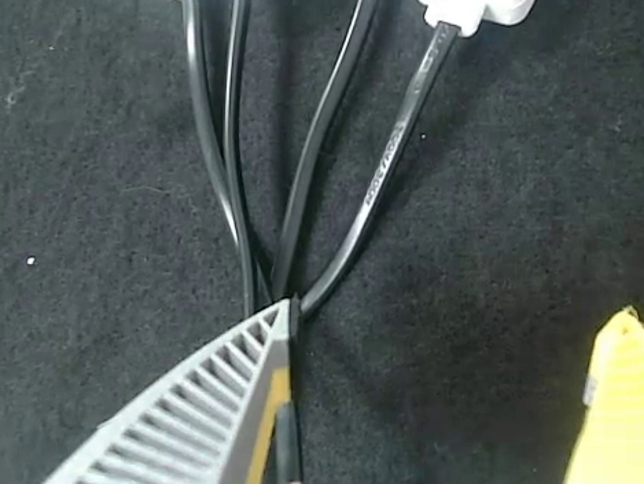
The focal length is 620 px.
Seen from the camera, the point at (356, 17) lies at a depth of 6.2 inches.
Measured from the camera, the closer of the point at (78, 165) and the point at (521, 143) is the point at (521, 143).
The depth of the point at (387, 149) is 5.8 inches.
